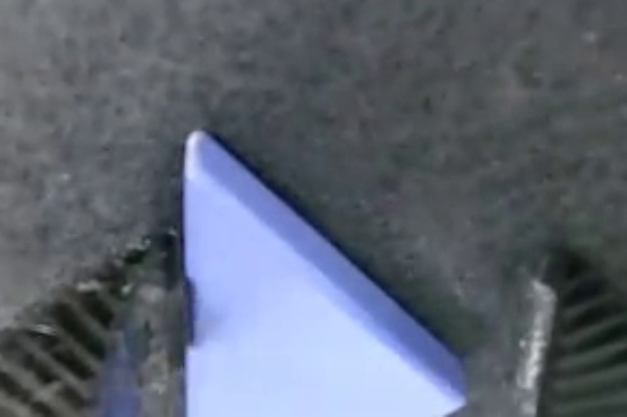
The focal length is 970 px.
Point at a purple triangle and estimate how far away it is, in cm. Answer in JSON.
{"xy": [312, 372], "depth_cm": 11.9}
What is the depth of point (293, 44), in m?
0.102
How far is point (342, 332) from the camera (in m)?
0.115
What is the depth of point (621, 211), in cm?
11.1
